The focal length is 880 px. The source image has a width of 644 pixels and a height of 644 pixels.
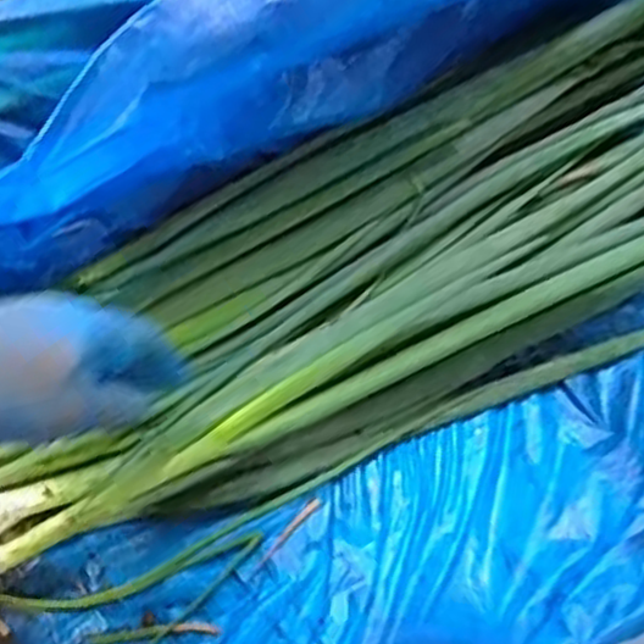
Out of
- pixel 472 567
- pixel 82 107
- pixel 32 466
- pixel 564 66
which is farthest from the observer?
pixel 564 66

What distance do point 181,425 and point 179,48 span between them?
0.20 m

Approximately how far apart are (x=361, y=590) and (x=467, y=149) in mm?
273

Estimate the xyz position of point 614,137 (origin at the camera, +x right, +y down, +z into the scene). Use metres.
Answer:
(0.178, -0.110, 0.604)

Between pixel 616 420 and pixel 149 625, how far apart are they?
0.32 meters

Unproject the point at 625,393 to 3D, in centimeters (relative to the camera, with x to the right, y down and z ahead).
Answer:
(18.8, 4.9, 58.9)

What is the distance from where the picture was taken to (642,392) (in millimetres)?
590

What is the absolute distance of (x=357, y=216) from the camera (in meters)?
0.55

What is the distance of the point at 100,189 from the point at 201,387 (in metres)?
0.13

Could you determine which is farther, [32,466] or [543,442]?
[543,442]

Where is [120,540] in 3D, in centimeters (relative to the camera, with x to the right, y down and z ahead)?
(-12.1, 13.1, 50.5)

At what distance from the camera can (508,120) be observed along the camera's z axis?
0.58 meters

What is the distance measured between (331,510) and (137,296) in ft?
0.57

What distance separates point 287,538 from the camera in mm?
527

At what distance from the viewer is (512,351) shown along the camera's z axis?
580 millimetres

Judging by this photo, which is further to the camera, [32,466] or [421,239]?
[421,239]

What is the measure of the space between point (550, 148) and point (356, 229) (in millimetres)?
137

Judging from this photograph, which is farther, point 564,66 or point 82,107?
point 564,66

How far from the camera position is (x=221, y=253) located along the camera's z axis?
518 millimetres

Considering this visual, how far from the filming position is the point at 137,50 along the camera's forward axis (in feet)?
1.34

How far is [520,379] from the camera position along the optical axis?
22.95 inches

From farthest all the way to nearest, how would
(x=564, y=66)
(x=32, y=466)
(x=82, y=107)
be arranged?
(x=564, y=66)
(x=32, y=466)
(x=82, y=107)

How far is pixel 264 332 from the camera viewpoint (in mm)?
526
